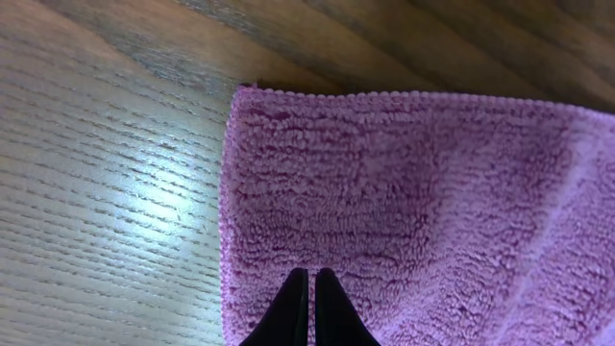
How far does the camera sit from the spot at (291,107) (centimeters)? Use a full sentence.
Measured from the camera, the spot at (291,107) is 9.0 centimetres away.
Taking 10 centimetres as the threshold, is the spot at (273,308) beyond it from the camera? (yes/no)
No
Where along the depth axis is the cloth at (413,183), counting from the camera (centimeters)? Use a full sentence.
From where the picture was taken, the cloth at (413,183) is about 10.0 centimetres away.
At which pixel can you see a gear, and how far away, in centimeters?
I'd need a view that shows the gear, and this one doesn't.
